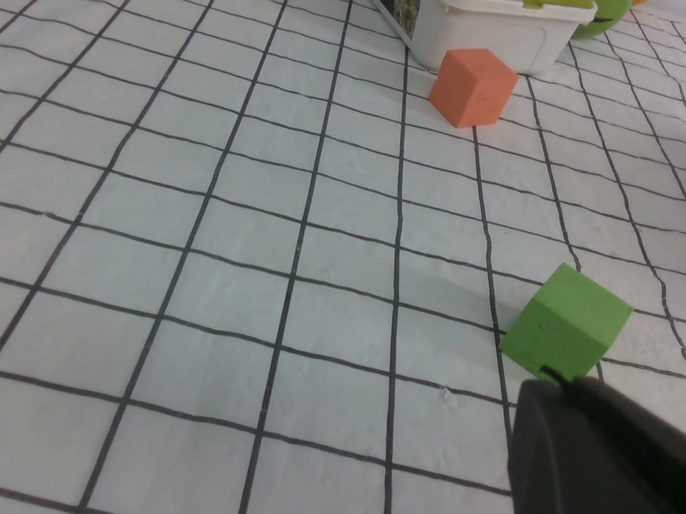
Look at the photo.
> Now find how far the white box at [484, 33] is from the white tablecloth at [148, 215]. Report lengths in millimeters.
Approx. 268 mm
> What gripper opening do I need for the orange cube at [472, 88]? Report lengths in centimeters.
Approx. 4.6 cm
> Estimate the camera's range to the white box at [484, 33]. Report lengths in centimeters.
Approx. 42.6 cm
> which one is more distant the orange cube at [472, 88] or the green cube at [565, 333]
The orange cube
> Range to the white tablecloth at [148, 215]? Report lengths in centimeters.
Approx. 28.4 cm
